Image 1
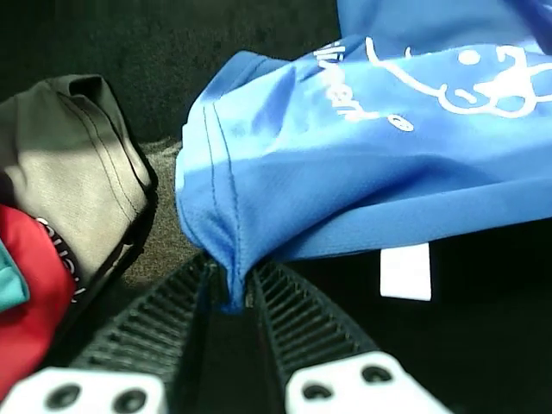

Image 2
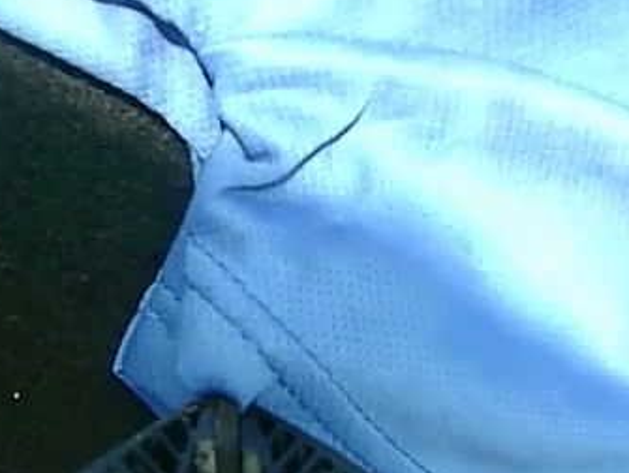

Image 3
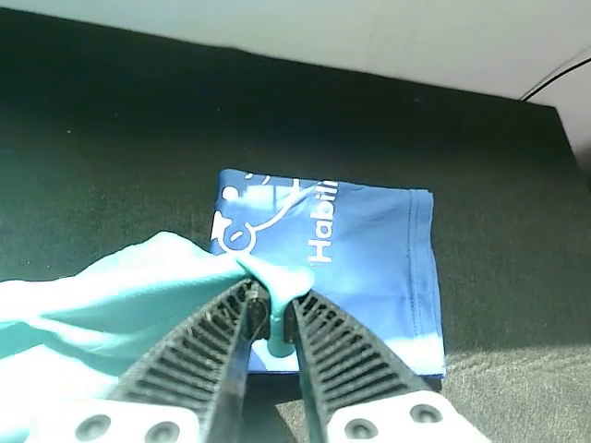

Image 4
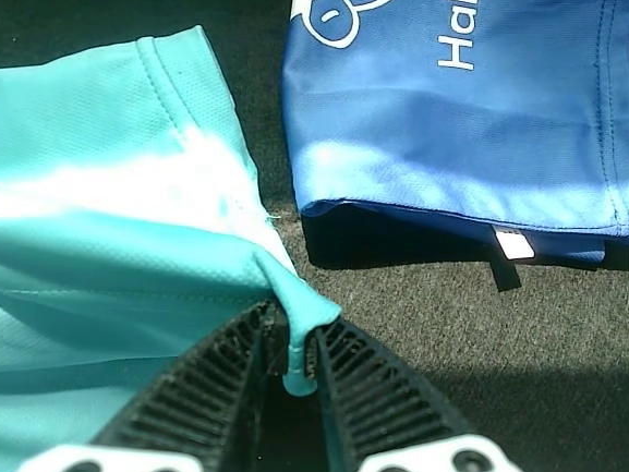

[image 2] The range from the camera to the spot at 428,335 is 160mm.
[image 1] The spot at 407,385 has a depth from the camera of 74mm.
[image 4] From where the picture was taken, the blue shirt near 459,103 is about 234mm away.
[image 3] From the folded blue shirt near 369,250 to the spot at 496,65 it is 286mm.
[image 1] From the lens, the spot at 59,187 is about 247mm away.
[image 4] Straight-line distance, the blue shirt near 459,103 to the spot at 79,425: 205mm.
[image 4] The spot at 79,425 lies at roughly 168mm from the camera.
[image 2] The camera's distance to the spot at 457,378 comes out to 161mm.
